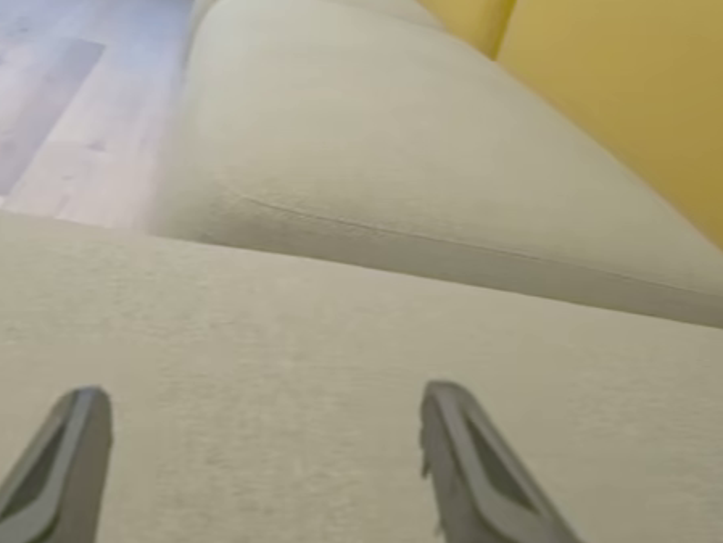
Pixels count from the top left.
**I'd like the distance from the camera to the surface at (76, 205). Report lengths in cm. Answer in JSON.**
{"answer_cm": 133.0}

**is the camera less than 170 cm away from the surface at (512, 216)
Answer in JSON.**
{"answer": true}

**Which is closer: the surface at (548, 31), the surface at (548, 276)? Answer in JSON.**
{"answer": "surface at (548, 276)"}

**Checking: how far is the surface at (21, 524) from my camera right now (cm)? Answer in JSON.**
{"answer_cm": 7.4}

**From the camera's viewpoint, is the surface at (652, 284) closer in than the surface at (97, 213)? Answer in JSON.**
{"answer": true}

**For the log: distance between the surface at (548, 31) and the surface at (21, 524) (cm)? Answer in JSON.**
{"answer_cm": 156.5}

